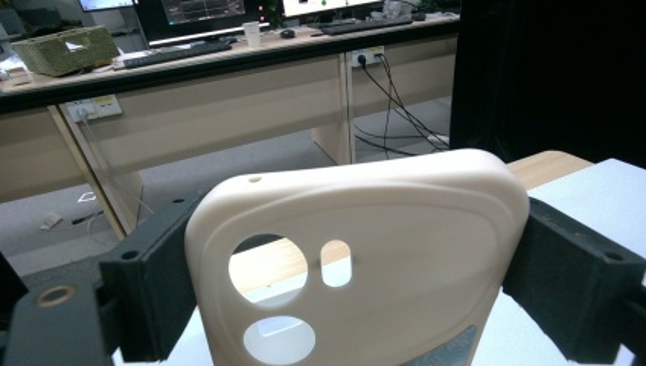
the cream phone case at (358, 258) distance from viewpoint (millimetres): 79
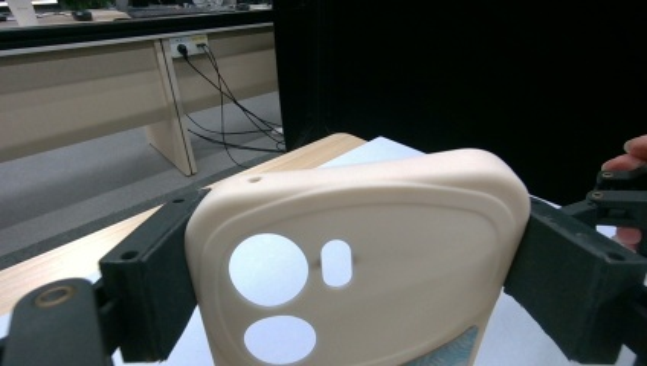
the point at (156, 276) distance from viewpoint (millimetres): 67
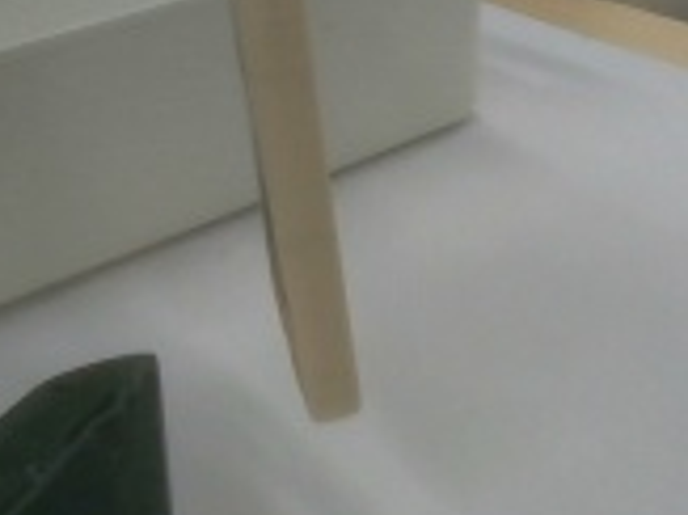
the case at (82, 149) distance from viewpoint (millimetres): 349
